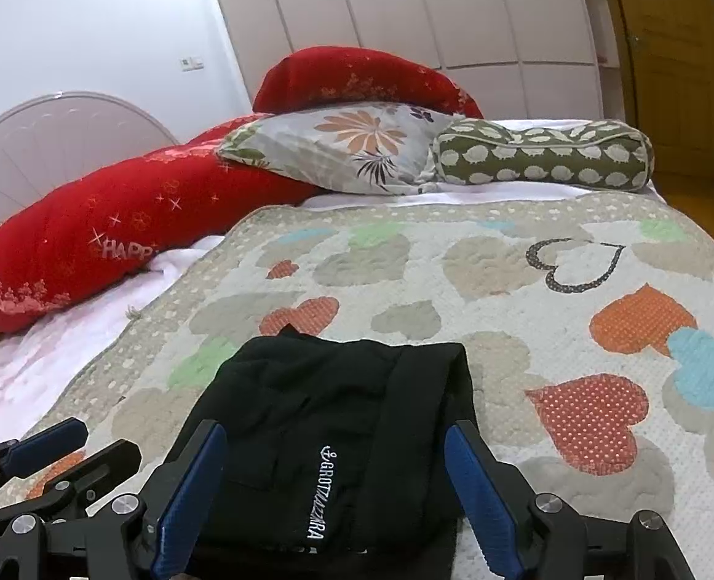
Query: depth of point (451,198)
1. 41 centimetres
2. 94 centimetres
3. 62 centimetres
Result: 3. 62 centimetres
Query: I want the one farther from the camera, point (257,63) or point (497,360).
1. point (497,360)
2. point (257,63)
Result: 2. point (257,63)
Query: What is the depth value of point (561,524)?
1. 3 centimetres
2. 7 centimetres
Result: 2. 7 centimetres
Query: how far away is point (350,159) from point (654,335)
1. 32 centimetres
2. 58 centimetres
Result: 2. 58 centimetres
Query: Please compare point (654,335) and point (350,159) and say which is nearer to the camera.
1. point (350,159)
2. point (654,335)
Result: 2. point (654,335)
Query: What's the range from the camera to point (194,111)?
1. 186 centimetres
2. 343 centimetres
Result: 1. 186 centimetres
